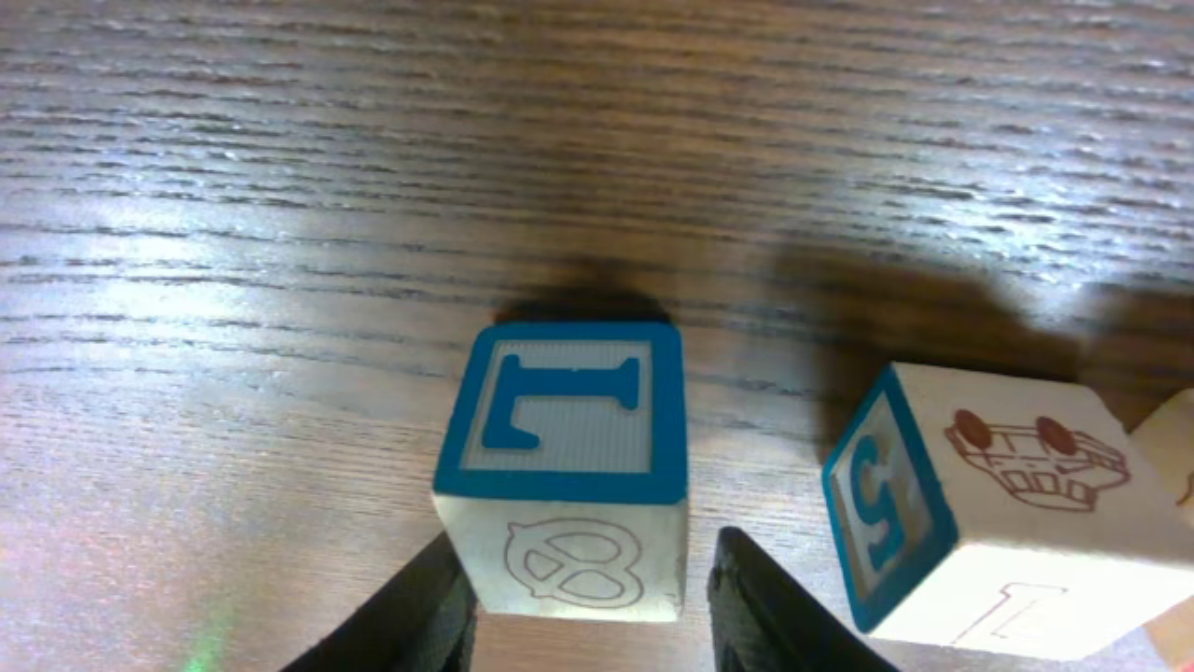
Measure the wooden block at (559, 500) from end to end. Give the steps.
True span ≈ 4.1 cm
Edges: (559, 323), (559, 616)
Apparent span = 616 - 323 = 293 px
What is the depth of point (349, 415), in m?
0.109
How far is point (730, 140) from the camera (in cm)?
7.1
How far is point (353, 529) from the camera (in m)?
0.136
